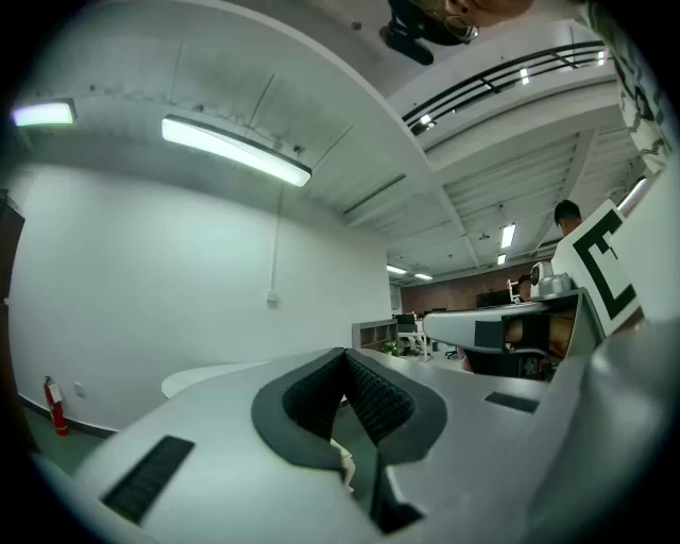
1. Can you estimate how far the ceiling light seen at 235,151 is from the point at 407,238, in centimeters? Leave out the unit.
301.9
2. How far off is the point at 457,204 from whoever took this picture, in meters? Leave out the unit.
1.924
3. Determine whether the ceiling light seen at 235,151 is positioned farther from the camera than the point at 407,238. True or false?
False
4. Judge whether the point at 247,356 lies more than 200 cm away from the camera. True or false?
False
